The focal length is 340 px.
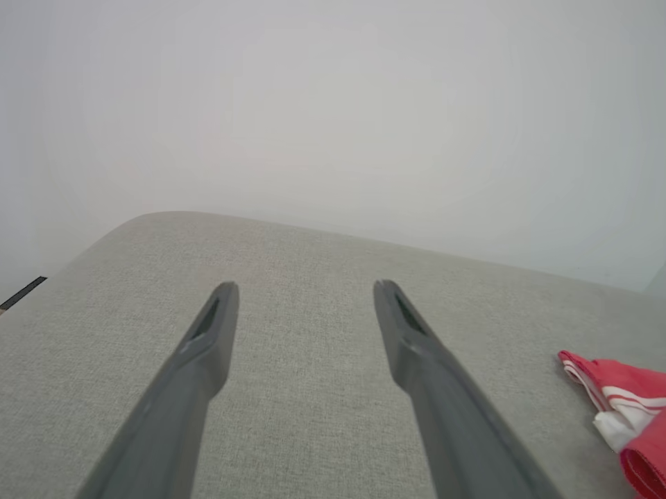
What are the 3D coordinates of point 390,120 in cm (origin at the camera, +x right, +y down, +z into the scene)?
(10.0, -22.6, 59.7)

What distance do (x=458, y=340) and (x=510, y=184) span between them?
17.50 inches

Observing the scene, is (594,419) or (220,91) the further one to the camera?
(220,91)

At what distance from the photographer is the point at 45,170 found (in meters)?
0.655

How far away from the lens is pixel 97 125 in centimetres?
60.7

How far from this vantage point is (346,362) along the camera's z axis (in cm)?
28.5

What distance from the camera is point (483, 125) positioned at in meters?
0.603

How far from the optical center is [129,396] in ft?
0.749

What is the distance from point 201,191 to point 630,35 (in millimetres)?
771

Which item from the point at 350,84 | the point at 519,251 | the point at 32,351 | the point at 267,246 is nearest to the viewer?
the point at 32,351

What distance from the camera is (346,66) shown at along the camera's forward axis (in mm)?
550

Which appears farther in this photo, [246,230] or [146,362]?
[246,230]

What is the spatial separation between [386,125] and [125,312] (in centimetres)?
49.9

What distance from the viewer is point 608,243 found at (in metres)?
0.723

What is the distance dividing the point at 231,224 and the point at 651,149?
74.9cm

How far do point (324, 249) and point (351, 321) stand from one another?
14.0cm

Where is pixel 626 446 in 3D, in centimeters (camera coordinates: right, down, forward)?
(18.6, 12.6, 22.2)

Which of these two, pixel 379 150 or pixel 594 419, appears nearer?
pixel 594 419

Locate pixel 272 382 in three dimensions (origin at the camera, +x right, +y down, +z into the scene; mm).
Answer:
(-45, 100, 256)

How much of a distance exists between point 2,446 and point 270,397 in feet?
0.546

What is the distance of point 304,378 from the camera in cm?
26.5

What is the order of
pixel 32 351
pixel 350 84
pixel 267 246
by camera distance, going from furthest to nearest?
pixel 350 84 → pixel 267 246 → pixel 32 351

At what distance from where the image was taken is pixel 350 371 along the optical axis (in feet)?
0.910
